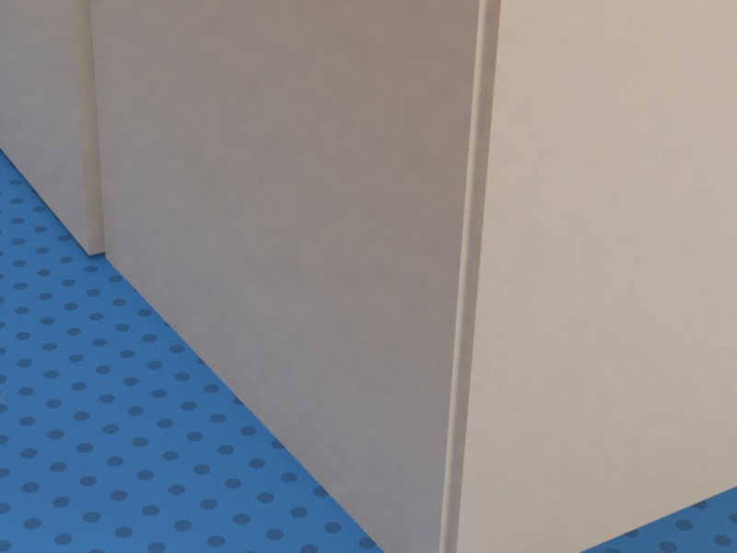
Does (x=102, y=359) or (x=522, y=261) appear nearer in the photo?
(x=522, y=261)

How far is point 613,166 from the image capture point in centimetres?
52.6

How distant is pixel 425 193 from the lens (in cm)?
52.0

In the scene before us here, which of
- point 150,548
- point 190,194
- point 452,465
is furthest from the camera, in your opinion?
point 190,194

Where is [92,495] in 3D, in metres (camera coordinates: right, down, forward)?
(-0.116, 0.092, 0.639)

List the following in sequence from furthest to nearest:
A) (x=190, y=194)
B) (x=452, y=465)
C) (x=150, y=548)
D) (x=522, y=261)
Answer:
(x=190, y=194) > (x=150, y=548) > (x=452, y=465) > (x=522, y=261)

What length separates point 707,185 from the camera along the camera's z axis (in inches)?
21.96

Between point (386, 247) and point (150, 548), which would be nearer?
point (386, 247)

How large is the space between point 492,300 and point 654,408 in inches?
4.50

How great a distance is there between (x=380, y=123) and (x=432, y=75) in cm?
4.1

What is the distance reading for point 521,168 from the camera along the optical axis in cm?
50.2

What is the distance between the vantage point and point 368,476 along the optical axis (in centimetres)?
61.0

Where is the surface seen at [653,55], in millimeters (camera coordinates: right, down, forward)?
(96, -74, 512)

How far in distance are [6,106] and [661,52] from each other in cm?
48.1

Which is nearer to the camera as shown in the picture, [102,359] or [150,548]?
[150,548]

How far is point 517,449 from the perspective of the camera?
56.7 centimetres

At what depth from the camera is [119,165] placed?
761 mm

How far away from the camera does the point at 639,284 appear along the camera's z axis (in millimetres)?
562

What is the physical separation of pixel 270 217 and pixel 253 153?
27mm

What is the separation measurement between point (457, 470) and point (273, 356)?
130 mm

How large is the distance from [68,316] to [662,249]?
0.33 metres

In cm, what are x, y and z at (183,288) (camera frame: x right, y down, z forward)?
(-8.8, 0.5, 72.8)

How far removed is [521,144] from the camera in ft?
1.63
